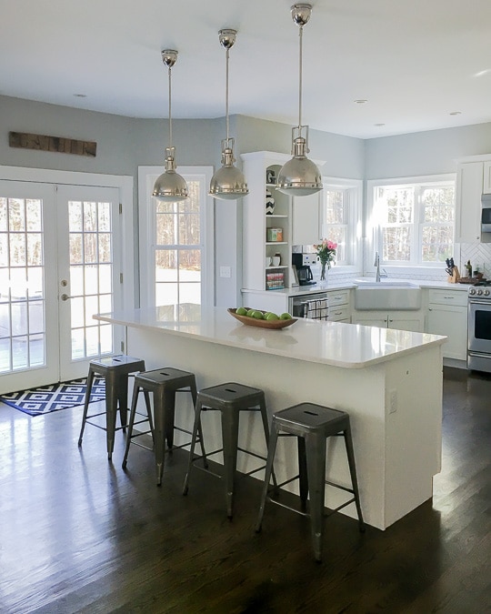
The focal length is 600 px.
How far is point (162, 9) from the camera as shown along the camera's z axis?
3.40 m

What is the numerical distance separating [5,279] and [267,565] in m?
3.91

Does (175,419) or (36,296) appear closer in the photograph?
(175,419)

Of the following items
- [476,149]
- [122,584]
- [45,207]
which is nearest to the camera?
[122,584]

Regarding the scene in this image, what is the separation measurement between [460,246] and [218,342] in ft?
15.5

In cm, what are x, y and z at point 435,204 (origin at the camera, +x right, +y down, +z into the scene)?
(241, -130, 757)

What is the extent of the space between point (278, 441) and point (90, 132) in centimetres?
398

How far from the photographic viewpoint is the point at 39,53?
419 centimetres

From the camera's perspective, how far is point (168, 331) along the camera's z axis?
3.81m

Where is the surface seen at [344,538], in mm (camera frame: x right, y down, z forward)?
(496, 1161, 3000)

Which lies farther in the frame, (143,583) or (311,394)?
(311,394)

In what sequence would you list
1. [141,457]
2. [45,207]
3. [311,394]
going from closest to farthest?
[311,394], [141,457], [45,207]

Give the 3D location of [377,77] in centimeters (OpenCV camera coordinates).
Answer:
(108, -187, 486)

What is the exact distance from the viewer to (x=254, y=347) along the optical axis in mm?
3248

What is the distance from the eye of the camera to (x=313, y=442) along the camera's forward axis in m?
2.82

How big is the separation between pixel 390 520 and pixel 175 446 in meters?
1.70

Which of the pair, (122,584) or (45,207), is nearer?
(122,584)

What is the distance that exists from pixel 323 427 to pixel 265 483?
1.45 ft

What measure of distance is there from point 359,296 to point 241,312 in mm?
3424

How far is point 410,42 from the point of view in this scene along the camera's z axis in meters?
4.00

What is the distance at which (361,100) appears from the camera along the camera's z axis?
5676 mm

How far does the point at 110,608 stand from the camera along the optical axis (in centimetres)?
243

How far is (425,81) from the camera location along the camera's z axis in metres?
5.00
